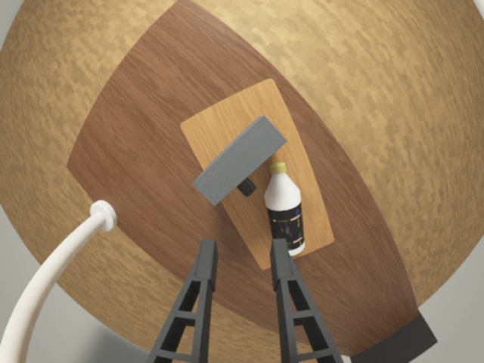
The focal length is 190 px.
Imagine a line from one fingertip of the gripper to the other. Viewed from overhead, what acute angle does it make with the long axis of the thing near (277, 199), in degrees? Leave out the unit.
78
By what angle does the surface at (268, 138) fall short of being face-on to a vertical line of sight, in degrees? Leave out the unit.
0
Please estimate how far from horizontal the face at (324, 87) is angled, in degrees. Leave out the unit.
0
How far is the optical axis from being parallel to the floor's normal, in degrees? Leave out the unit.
19
